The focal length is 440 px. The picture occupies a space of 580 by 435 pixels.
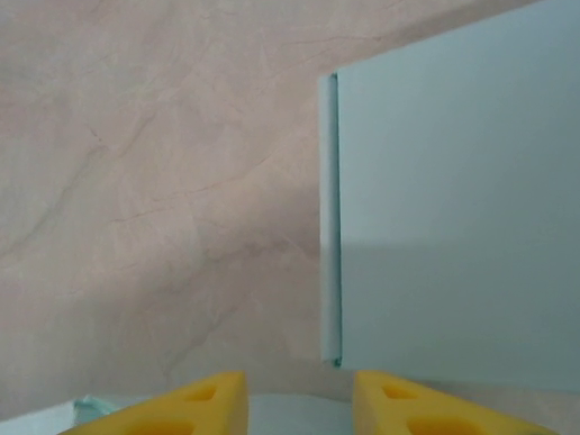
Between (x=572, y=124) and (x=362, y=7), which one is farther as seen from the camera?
(x=362, y=7)

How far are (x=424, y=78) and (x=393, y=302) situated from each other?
68 millimetres

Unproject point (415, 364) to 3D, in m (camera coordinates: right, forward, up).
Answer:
(0.035, 0.123, -0.042)

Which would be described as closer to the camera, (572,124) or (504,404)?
(572,124)

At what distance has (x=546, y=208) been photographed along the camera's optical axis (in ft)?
0.359

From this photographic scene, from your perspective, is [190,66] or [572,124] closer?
[572,124]

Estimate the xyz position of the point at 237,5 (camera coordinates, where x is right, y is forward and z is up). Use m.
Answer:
(-0.030, 0.251, 0.120)

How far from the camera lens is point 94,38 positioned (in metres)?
0.341

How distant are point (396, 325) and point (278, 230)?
94 millimetres

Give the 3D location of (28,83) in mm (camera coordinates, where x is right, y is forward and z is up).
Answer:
(-237, 400, 121)

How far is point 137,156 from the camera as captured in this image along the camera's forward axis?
11.28 inches

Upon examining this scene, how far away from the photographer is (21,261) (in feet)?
1.184

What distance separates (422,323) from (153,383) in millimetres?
180

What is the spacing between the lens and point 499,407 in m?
0.146

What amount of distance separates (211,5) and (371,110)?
6.61 inches

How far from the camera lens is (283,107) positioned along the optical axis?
220 millimetres

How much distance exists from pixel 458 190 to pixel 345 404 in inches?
3.99

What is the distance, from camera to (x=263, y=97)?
229 mm

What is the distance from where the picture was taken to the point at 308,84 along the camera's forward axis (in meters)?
0.213

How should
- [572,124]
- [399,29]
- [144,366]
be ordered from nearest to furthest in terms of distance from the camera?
1. [572,124]
2. [399,29]
3. [144,366]

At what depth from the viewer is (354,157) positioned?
5.71 inches

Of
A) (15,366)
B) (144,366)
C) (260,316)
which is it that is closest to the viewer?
(260,316)

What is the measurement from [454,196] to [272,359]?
0.119 m
